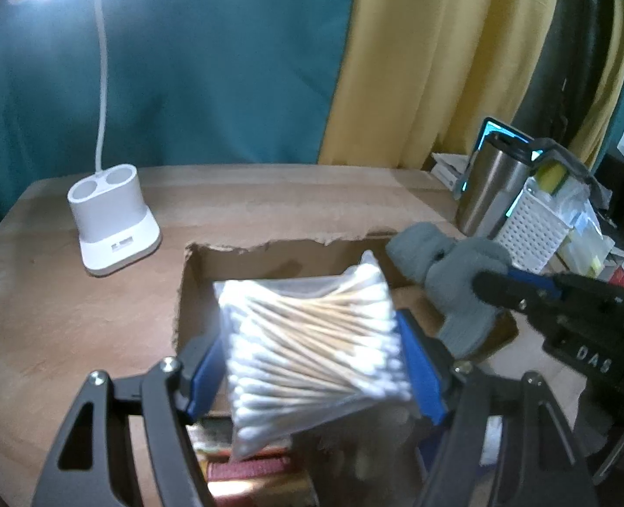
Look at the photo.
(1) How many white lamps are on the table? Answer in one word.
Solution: One
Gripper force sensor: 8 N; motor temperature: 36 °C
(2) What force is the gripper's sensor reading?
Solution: It reads 8 N.
(3) camera distance: the open cardboard box at pixel (272, 255) less than the spot at pixel (451, 268)? (yes/no)
Solution: No.
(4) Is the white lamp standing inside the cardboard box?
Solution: No, the lamp is standing on the table outside the box.
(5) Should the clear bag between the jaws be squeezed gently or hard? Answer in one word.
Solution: Gently
